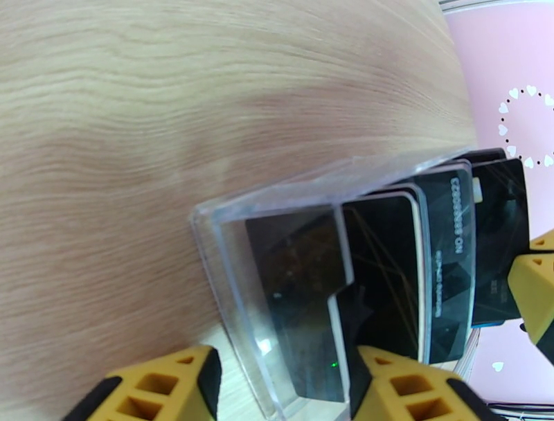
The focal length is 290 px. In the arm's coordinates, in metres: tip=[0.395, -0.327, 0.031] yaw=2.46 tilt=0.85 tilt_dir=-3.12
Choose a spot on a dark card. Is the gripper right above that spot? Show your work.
Dark card: pixel (501, 215)
Where the gripper would land: (250, 341)
Offset right in the picture ≈ 0.072 m
Offset up in the picture ≈ 0.049 m
Picture right, in the arm's axes = (cos(yaw), sin(yaw)) = (cos(2.46), sin(2.46)) = (-0.777, 0.630)
Picture up, in the arm's axes = (-sin(yaw), cos(yaw)) = (-0.630, -0.777)
Move = offset right × picture right + offset up × picture up = 0.072 × (-0.777, 0.630) + 0.049 × (-0.630, -0.777) = (-0.087, 0.007) m
Goal = tip + move = (0.395, -0.327) + (-0.087, 0.007) = (0.308, -0.320) m
Distance to move = √((-0.087)² + 0.007²) = 0.087 m
Lined up (within 0.02 m)? 0.087 ≥ 0.02, so no
